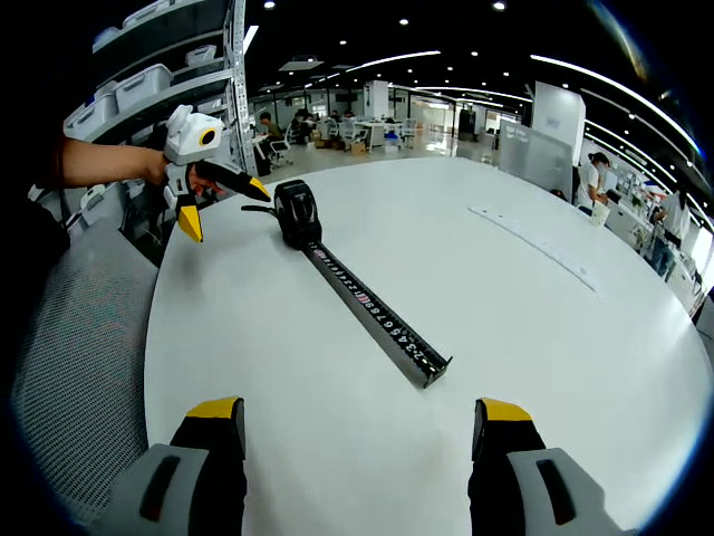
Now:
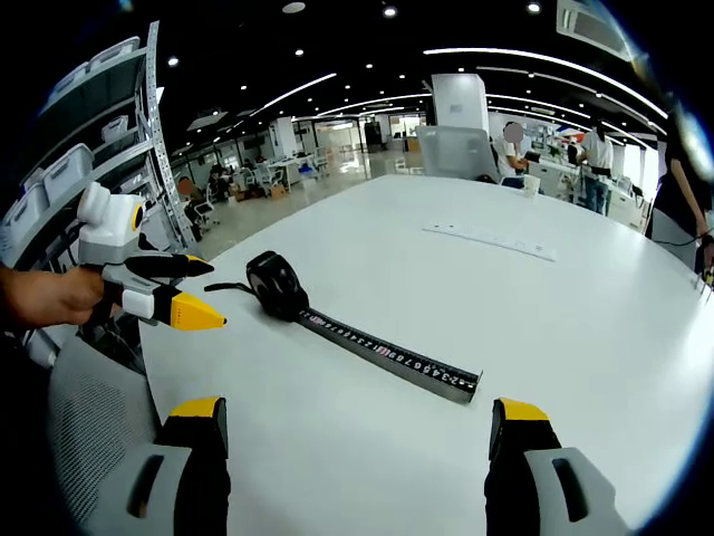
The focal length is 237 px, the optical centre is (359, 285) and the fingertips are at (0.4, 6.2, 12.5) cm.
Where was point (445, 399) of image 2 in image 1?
[401, 372]
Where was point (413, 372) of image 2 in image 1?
[381, 330]
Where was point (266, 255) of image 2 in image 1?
[294, 182]
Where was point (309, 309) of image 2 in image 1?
[319, 243]
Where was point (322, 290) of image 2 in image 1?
[344, 233]
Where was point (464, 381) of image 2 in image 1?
[428, 361]
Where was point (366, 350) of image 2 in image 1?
[348, 292]
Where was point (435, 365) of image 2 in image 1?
[406, 331]
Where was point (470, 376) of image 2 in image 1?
[437, 358]
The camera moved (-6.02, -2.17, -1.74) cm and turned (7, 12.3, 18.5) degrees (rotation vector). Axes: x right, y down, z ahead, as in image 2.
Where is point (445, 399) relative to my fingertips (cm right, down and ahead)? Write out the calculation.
Same point in image 1: (401, 372)
Lens distortion: too large to triangulate
Depth ≈ 19.2 cm
Right of the camera ≈ 8.0 cm
Down from the camera ≈ 10.5 cm
From the fingertips = (right, down, depth) - fingertips = (8.0, 10.5, 19.2) - (0.4, 6.2, 12.5) = (7.6, 4.3, 6.7) cm
Is that point where the fingertips would close? no
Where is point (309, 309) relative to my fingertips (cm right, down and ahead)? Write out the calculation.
Same point in image 1: (319, 243)
Lens distortion: small
With the camera's turn undone = (319, 243) rotated by (-7, -12.3, -18.5) degrees = (258, 294)
Parallax in x = 258 - 309 = -51 px
Pixels from centre = 258 - 359 = -101 px
Depth = (focal length * move right - pixels from centre * move ahead) / parallax = (237 * (-6.02) - (-101) * (-1.74)) / (-51) = (-1426.74 - 175.74) / (-51) = -1602.48 / (-51) = 31.4 cm
Right of the camera = (x - centre x) * depth / focal length = (309 - 359) * 31.4 / 237 = -6.6 cm
Down from the camera = (y - centre y) * depth / focal length = (309 - 285) * 31.4 / 237 = 3.2 cm
From the fingertips = (right, down, depth) - fingertips = (-6.6, 3.2, 31.4) - (0.4, 6.2, 12.5) = (-7.0, -3.0, 18.9) cm
Is that point where the fingertips would close? no
